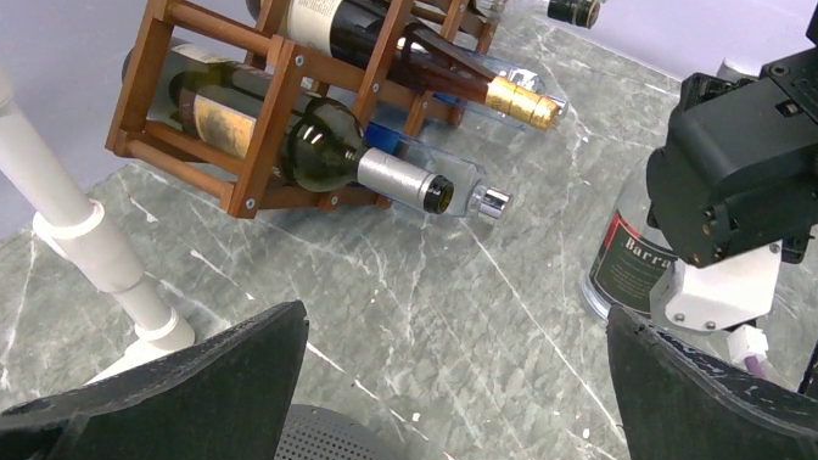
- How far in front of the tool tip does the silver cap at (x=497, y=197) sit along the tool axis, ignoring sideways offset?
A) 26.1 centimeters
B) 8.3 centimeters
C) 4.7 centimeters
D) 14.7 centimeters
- A
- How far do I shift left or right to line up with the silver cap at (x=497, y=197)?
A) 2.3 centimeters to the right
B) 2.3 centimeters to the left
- A
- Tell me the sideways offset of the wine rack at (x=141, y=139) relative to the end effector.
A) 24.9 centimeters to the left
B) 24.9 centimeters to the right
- A
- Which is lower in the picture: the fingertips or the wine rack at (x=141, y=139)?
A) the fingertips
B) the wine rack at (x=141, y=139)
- A
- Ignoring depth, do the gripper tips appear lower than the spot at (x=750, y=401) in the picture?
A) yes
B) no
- B
